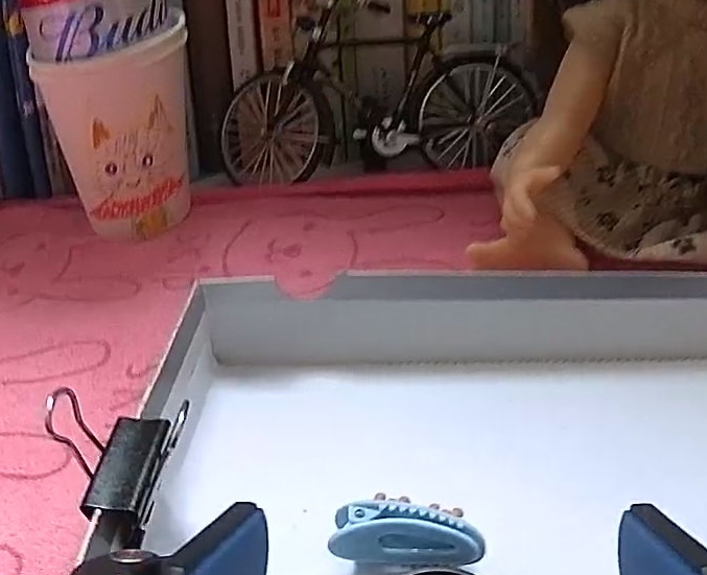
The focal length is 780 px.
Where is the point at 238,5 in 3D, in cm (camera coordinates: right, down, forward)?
(-6.5, -15.2, 40.3)

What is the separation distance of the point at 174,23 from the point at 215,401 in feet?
0.623

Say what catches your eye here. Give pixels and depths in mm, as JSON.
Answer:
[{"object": "black binder clip", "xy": [127, 465], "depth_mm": 187}, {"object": "white tray", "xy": [590, 340], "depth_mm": 263}, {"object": "blue hair clip", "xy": [407, 533], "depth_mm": 187}]

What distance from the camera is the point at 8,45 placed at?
0.387 meters

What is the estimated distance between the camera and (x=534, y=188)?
0.970 feet

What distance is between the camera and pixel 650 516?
0.128m

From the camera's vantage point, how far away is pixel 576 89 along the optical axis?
32.9 centimetres

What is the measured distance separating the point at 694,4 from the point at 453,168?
0.157 m

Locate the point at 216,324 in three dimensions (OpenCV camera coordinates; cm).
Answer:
(-4.8, 1.3, 27.0)

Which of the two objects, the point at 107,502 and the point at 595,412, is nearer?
the point at 107,502

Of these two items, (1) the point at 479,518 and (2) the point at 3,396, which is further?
(2) the point at 3,396

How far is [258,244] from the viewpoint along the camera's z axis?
367mm

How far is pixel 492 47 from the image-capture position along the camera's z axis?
398 mm

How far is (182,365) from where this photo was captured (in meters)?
0.241

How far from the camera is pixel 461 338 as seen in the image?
0.871 ft

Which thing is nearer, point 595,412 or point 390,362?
point 595,412

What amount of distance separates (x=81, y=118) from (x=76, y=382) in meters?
0.126

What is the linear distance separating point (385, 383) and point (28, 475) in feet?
0.411
